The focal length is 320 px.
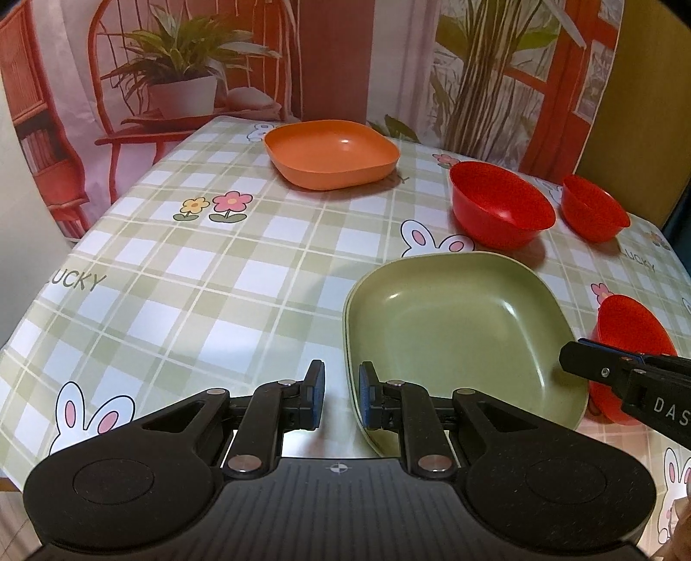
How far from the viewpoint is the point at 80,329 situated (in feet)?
0.652

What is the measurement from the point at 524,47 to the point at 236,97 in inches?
19.04

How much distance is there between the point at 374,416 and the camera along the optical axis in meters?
0.102

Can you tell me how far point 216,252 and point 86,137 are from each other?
1.926 ft

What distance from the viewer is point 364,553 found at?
37 mm

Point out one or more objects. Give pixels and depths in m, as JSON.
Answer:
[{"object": "green plate", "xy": [454, 328], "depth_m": 0.207}, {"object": "orange plate", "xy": [331, 151], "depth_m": 0.384}, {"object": "printed backdrop", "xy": [182, 86], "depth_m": 0.441}, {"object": "checked worktop", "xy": [194, 281], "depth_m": 0.240}]

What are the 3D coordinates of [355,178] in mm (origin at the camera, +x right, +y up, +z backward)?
(15, 117, -316)

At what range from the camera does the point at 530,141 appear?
0.436 meters

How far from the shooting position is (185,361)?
0.196m

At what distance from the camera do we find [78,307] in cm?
21.1

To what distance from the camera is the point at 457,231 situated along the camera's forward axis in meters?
0.306

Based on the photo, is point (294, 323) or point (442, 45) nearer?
point (294, 323)

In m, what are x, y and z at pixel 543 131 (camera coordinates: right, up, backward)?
(0.338, 0.268, -0.413)

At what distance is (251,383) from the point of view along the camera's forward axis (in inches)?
7.55

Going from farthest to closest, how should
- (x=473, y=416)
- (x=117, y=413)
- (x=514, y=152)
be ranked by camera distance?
(x=514, y=152), (x=117, y=413), (x=473, y=416)

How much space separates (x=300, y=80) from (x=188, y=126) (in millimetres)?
241

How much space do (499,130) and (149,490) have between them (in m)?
0.587

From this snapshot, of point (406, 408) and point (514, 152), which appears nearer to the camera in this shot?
point (406, 408)
